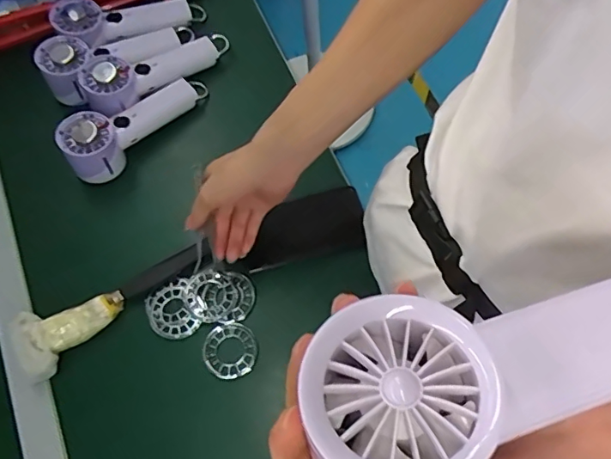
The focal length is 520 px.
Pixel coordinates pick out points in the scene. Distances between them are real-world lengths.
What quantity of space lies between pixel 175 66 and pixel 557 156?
1.942 ft

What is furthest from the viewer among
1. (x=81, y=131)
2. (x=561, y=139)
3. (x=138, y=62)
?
(x=138, y=62)

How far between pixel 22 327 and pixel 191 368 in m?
0.179

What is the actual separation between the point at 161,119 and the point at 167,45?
0.398 feet

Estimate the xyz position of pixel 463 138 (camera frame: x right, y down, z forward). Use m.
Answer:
(0.108, -0.062, 0.347)

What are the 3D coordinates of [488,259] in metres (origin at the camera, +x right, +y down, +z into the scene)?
(0.108, 0.017, 0.297)

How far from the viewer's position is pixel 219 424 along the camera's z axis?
60.0 cm

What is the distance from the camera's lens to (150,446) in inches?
23.13

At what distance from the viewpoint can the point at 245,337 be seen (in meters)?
0.580

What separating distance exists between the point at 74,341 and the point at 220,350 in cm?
15.4

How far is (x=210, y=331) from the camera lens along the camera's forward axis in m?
0.584

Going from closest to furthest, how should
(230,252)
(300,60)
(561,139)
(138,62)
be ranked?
(561,139), (230,252), (138,62), (300,60)

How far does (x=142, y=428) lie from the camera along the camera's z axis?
0.585 metres

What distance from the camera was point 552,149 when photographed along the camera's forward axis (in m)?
0.229

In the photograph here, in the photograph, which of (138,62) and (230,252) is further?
(138,62)

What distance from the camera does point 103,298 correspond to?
583 mm

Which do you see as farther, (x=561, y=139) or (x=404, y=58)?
(x=404, y=58)

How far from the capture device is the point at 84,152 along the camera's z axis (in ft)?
2.038

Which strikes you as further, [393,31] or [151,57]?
[151,57]

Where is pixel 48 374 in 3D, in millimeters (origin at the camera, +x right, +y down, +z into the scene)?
(-271, 153, 567)

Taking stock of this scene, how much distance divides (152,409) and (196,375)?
0.193ft

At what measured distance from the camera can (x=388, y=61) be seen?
41.4cm

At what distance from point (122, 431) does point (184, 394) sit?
0.243 ft
